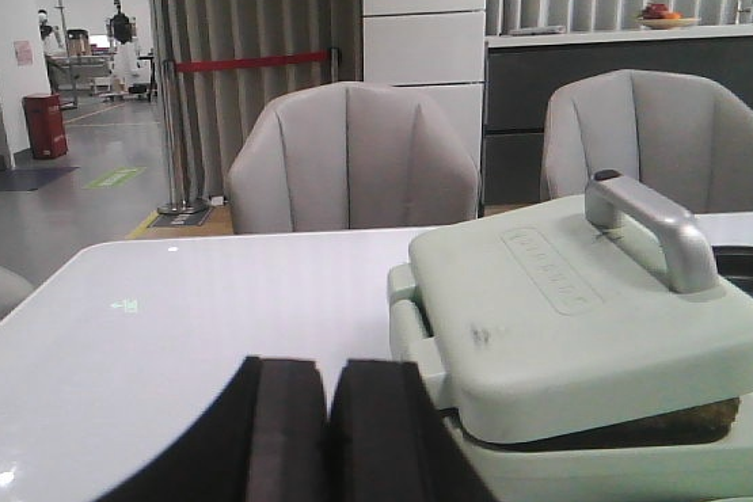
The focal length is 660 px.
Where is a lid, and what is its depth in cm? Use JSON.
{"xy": [570, 326], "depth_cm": 36.6}
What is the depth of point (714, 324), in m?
0.33
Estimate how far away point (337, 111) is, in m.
1.37
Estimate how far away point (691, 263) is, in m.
0.36
